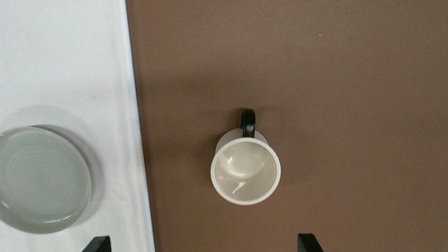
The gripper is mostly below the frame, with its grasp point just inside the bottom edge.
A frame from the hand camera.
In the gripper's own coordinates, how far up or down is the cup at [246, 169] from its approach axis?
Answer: 2.0 in down.
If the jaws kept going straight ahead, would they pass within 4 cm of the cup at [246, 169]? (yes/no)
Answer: No.
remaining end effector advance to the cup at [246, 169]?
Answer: 13.6 in.
